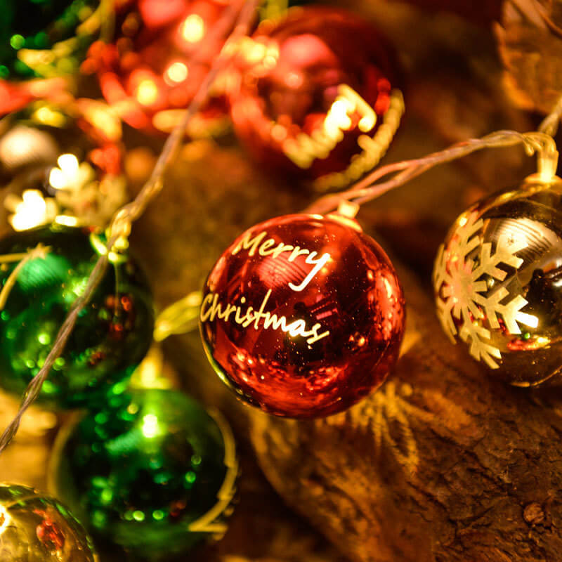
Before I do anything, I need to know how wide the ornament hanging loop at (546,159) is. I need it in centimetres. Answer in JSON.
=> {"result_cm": 0.6}
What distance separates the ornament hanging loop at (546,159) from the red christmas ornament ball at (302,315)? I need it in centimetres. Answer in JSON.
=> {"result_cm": 8.9}
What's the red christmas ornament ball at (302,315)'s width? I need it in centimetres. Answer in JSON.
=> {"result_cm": 5.7}
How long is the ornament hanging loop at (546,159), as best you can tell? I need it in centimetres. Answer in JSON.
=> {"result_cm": 1.4}
